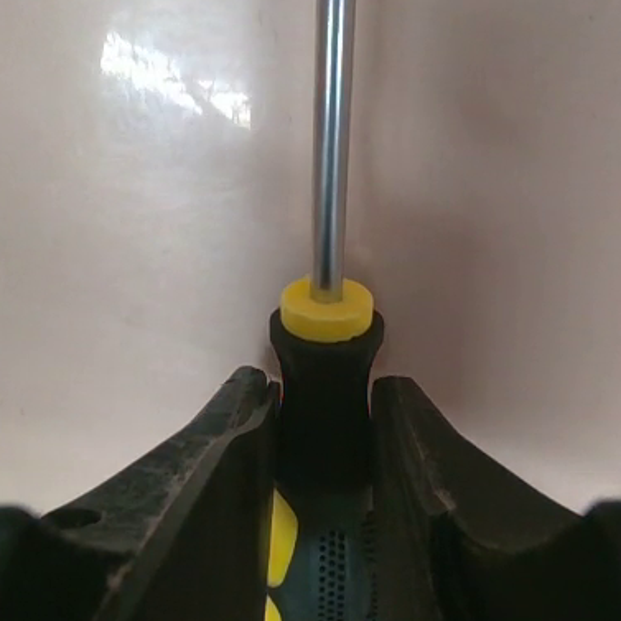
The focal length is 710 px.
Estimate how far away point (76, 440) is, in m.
0.169
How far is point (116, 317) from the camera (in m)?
0.151
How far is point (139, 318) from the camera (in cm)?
15.1
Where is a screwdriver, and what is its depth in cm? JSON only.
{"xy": [325, 315], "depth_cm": 12.9}
